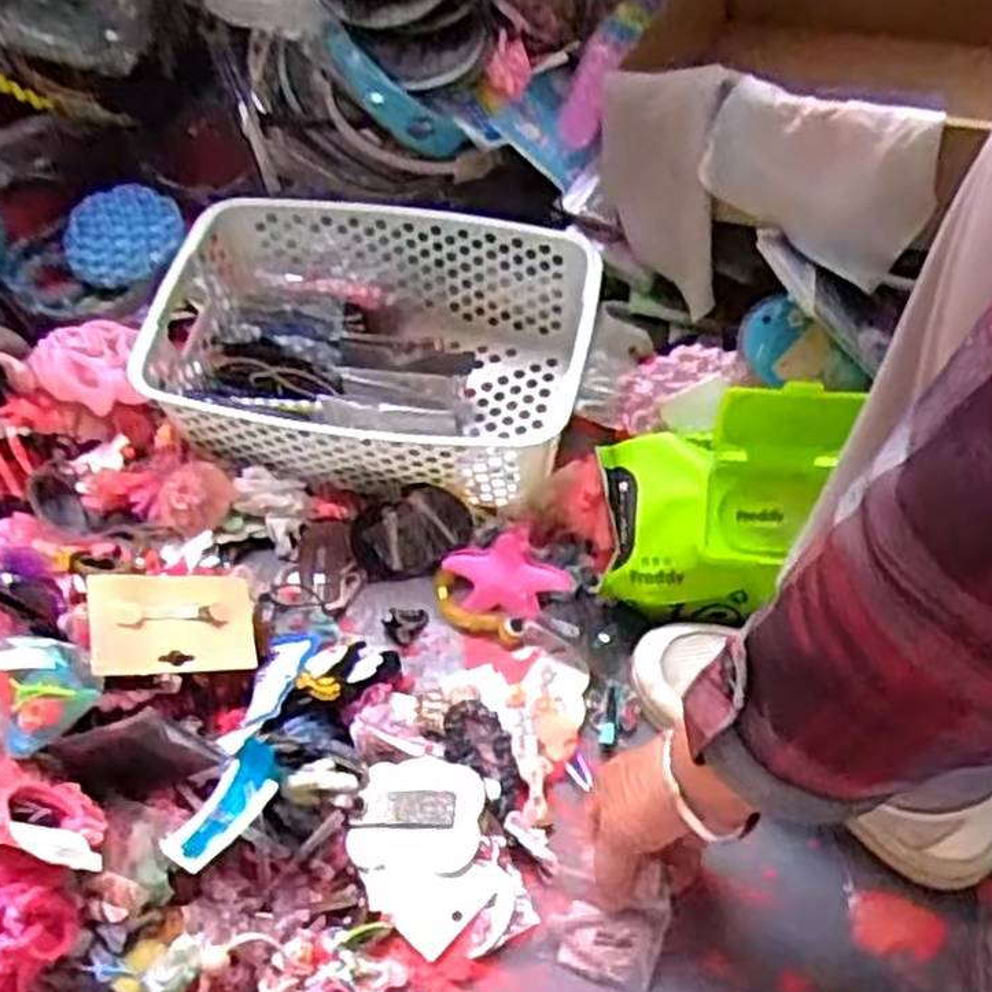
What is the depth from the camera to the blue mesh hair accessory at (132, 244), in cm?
80.4
